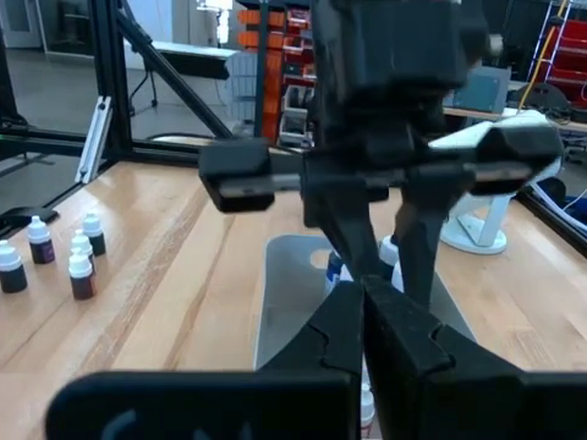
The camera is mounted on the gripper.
<question>What distance is the spot at pixel 4,219 from the camera at?</question>
<answer>Measured from the camera, the spot at pixel 4,219 is 0.49 metres away.</answer>
<question>Quick one: depth of the spot at pixel 572,347?</question>
<answer>The spot at pixel 572,347 sits 0.36 metres from the camera.</answer>
<question>Checking: how far is the spot at pixel 488,92 from my camera right now?</question>
<answer>The camera sees the spot at pixel 488,92 at a depth of 2.05 metres.</answer>
<question>Tell me how far into the scene the spot at pixel 461,315 sits, measured from the camera.</question>
<answer>The spot at pixel 461,315 appears at a camera distance of 0.27 metres.</answer>
